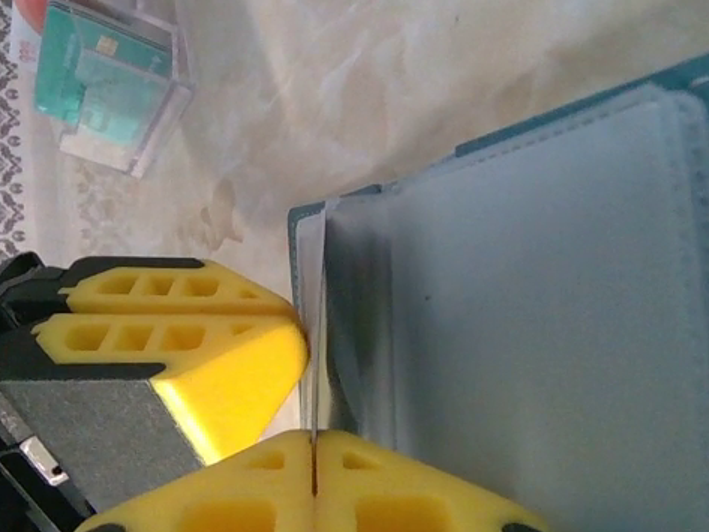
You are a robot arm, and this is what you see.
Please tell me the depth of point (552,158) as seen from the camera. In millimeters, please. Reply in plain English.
I'd estimate 93mm.
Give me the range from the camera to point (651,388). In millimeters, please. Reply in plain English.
The camera is 80mm from point (651,388).
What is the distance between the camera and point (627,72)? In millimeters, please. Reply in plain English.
Approximately 93mm.
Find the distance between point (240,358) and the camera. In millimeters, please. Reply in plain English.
Its depth is about 133mm.
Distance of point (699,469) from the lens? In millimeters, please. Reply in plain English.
I'd estimate 76mm.
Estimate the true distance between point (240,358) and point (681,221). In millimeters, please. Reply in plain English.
About 91mm.
